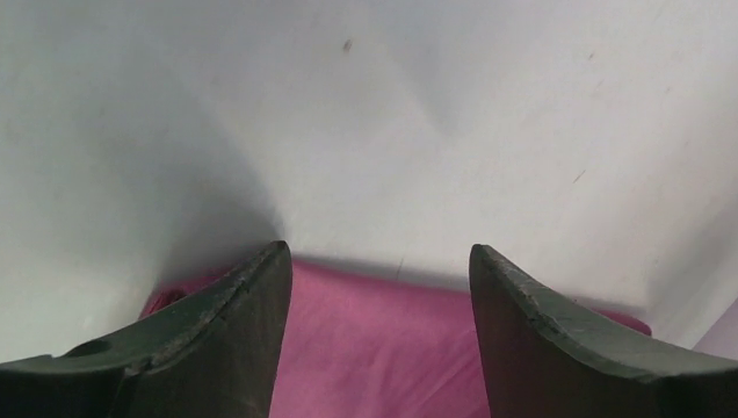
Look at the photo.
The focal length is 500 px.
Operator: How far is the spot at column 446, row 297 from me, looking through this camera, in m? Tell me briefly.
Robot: The depth of the spot at column 446, row 297 is 0.228 meters.
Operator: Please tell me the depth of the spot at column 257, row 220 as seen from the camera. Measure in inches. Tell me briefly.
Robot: Looking through the camera, the spot at column 257, row 220 is about 5.6 inches away.
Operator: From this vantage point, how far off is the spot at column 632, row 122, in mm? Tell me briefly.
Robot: The spot at column 632, row 122 sits 245 millimeters from the camera.
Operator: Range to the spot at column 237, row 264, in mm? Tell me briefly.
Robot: Along the camera's viewing axis, the spot at column 237, row 264 is 146 millimeters out.
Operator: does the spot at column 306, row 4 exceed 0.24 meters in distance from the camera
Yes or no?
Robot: No.
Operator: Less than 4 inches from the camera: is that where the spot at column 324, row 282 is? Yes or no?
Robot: No.
